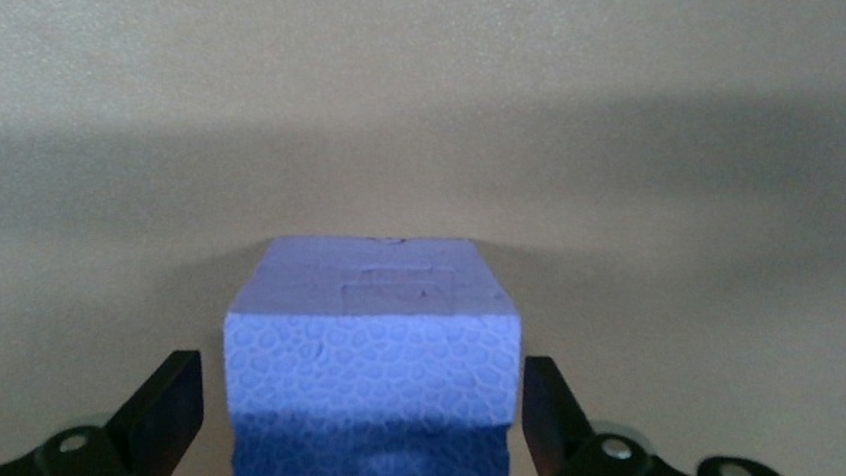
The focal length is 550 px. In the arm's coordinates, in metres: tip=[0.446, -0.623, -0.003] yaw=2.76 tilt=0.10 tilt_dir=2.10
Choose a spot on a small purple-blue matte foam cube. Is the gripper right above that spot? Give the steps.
Small purple-blue matte foam cube: pixel (372, 362)
Spot straight below the gripper: (363, 375)
Gap right in the image ≈ 0.002 m
Gap up in the image ≈ 0.034 m
Image right, in the arm's axes = (cos(yaw), sin(yaw)) = (cos(2.76), sin(2.76)) = (-0.928, 0.372)
Image up, in the arm's axes = (-sin(yaw), cos(yaw)) = (-0.372, -0.928)
Move = gap right * image right + gap up * image up = 0.002 * (-0.928, 0.372) + 0.034 * (-0.372, -0.928) = (-0.015, -0.031) m
Goal = tip + move = (0.446, -0.623) + (-0.015, -0.031) = (0.431, -0.654) m
Distance to move = sqrt((-0.015)^2 + (-0.031)^2) = 0.034 m
Lined up (within 0.02 m)? 0.034 >= 0.02, so no
